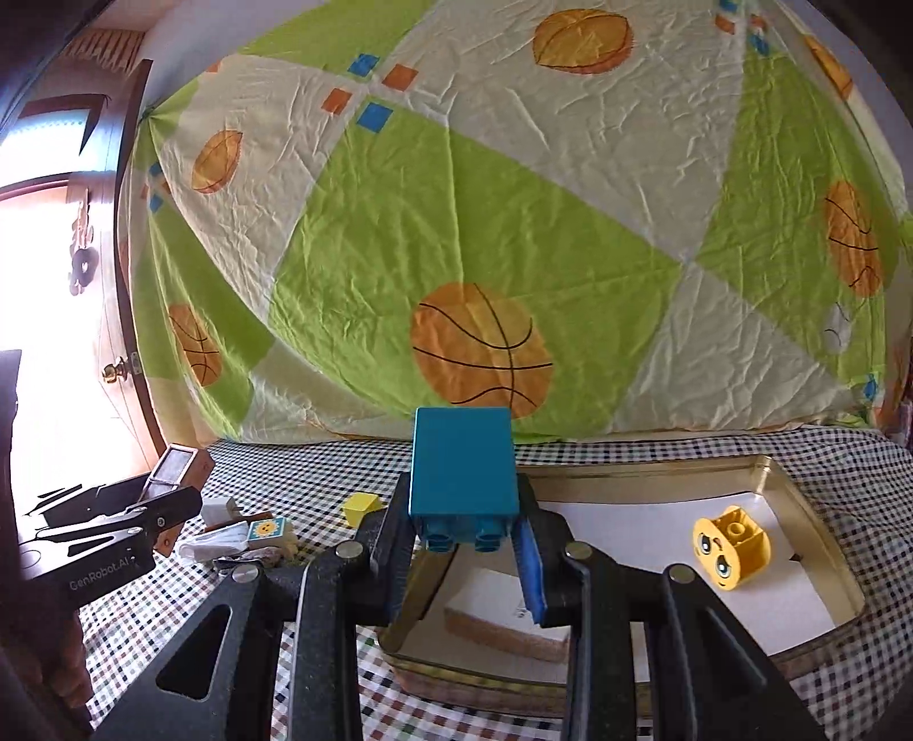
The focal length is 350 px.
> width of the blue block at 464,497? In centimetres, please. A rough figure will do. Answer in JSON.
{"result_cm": 3}
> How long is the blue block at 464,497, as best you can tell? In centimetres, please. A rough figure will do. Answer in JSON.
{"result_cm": 4}
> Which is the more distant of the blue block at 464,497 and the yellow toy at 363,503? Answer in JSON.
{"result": "yellow toy"}
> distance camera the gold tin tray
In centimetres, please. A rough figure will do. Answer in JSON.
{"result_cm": 26}
